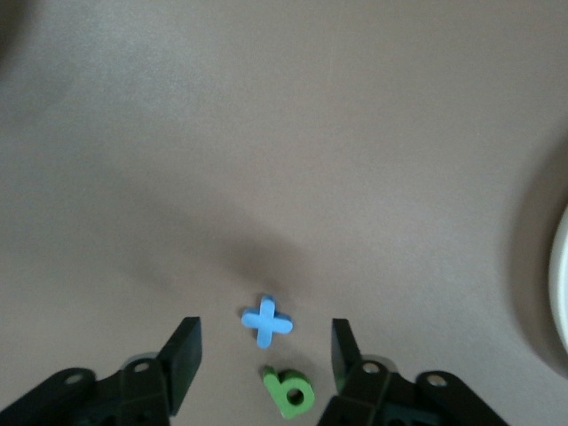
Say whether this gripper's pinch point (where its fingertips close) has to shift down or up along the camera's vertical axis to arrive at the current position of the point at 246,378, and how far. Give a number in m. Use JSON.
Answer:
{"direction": "down", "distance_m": 0.038}

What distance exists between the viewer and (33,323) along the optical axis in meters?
0.203

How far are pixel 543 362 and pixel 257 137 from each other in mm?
228

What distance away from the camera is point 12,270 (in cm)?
19.9

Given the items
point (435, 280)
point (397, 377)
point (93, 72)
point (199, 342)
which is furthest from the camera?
point (435, 280)

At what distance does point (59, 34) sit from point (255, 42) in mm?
106

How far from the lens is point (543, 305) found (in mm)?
213

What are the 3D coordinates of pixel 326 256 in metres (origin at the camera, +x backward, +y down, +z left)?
(-0.204, 0.023, -0.023)

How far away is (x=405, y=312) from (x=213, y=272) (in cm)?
11.9

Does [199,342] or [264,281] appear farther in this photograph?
[264,281]

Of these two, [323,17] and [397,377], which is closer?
[397,377]

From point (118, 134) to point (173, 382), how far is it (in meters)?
0.137

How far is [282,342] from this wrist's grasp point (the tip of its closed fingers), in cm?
4.9

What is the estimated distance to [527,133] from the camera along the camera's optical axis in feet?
0.653

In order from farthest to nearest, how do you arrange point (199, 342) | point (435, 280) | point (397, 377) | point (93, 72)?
point (435, 280)
point (93, 72)
point (199, 342)
point (397, 377)

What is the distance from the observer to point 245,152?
195 mm

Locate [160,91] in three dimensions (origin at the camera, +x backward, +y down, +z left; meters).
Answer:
(-0.190, -0.069, 0.070)

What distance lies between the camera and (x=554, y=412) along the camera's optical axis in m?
0.222

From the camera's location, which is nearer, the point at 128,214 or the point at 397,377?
the point at 397,377

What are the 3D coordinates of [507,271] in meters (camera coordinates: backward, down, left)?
(-0.209, 0.033, -0.135)

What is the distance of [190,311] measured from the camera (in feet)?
0.674

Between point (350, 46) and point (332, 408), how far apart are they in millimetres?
178

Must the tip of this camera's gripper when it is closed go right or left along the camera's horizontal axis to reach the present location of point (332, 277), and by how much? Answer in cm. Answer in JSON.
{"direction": "right", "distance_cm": 3.8}

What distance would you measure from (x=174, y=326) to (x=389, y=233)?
0.140m

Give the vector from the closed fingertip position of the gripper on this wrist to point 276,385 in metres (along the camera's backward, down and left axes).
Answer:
(-0.042, 0.039, -0.004)

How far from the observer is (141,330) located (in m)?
0.206

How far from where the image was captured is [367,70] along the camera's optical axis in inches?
7.55
